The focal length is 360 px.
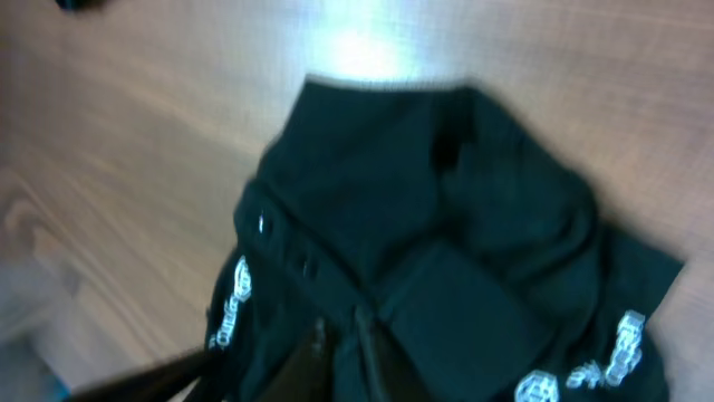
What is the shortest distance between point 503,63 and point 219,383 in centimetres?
23.9

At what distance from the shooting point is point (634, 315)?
155mm

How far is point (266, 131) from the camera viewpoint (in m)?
0.262

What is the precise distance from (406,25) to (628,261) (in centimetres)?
16.1

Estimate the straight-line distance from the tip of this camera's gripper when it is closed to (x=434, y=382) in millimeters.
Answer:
104

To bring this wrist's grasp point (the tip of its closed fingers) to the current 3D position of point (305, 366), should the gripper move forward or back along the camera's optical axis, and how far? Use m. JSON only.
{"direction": "back", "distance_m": 0.030}

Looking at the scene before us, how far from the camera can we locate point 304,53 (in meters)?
0.239

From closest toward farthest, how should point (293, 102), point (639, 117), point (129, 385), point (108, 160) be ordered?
point (639, 117) < point (129, 385) < point (293, 102) < point (108, 160)

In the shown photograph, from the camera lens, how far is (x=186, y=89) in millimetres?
301

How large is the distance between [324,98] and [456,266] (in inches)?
5.14

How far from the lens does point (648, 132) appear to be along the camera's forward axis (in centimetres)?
15.4

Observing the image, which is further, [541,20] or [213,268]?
[213,268]

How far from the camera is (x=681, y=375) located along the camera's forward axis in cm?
15.7

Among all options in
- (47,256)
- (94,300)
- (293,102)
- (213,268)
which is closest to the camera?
(293,102)

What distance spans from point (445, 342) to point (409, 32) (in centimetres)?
16.5

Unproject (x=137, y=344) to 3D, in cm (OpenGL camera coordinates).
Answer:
(-23.0, -15.4, -38.2)

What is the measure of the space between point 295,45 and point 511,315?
0.207m

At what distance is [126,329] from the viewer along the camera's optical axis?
0.389 metres

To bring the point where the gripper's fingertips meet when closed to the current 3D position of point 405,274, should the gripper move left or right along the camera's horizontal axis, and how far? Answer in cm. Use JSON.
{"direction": "right", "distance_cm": 2.6}

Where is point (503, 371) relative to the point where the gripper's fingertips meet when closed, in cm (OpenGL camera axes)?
(6.9, -4.3, -6.9)

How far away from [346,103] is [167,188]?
203mm

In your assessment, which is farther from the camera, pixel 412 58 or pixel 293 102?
pixel 293 102

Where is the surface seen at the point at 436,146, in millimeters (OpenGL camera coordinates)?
(42, 27, -184)

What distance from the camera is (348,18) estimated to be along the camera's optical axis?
0.220m

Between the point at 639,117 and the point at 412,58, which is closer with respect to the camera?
the point at 639,117

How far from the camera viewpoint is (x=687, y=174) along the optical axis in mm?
150

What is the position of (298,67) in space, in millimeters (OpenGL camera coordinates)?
(-37, 89, -242)
